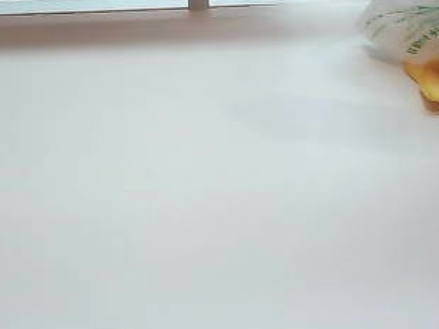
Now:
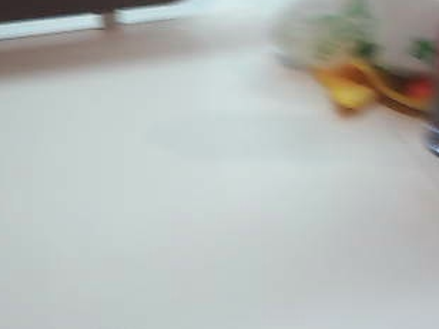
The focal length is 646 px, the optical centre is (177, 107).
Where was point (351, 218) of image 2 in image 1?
[430, 209]
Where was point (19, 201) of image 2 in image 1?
[101, 159]
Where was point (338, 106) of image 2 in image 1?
[428, 101]
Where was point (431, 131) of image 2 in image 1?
out of view
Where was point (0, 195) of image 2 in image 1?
[84, 152]
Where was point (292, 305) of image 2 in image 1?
[362, 283]
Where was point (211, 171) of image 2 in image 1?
[290, 150]
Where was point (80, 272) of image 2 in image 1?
[154, 229]
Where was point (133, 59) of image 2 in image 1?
[220, 39]
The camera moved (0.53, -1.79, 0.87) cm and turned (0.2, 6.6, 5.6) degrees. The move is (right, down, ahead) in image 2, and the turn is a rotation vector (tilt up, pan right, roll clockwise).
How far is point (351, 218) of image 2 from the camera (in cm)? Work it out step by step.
Match in image 1: (430, 209)
Lens distortion: small
Corrected for the turn = (430, 209) rotated by (-0.2, -6.6, -5.6) degrees = (356, 187)
Parallax in y = 187 - 218 = -31 px
Pixels from centre = 187 - 107 = 80 px
Depth = (focal length * move down - pixels from centre * move ahead) / parallax = (646 * (-1.79) - 80 * 0.87) / (-31) = (-1156.34 - 69.6) / (-31) = -1225.94 / (-31) = 39.5 cm
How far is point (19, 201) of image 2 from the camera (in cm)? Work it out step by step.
Match in image 1: (101, 159)
Lens distortion: small
Corrected for the turn = (101, 159) rotated by (-0.2, -6.6, -5.6) degrees = (30, 173)
Parallax in y = 173 - 201 = -28 px
Pixels from centre = 173 - 107 = 66 px
Depth = (focal length * move down - pixels from centre * move ahead) / parallax = (646 * (-1.79) - 66 * 0.87) / (-28) = (-1156.34 - 57.42) / (-28) = -1213.76 / (-28) = 43.3 cm
